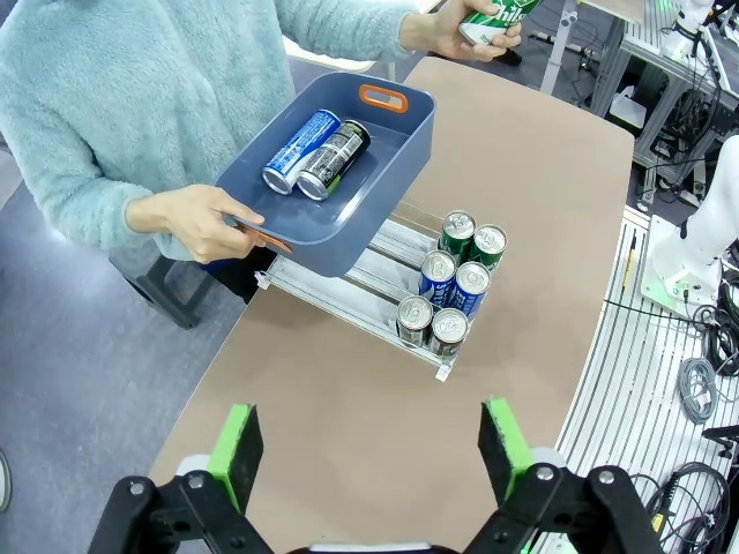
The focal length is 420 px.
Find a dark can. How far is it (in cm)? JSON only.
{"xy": [325, 170], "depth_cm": 51.7}
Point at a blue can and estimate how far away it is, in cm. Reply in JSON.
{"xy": [283, 167], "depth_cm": 52.4}
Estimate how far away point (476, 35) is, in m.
0.454
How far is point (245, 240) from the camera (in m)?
0.462
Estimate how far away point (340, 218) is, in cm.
53.2
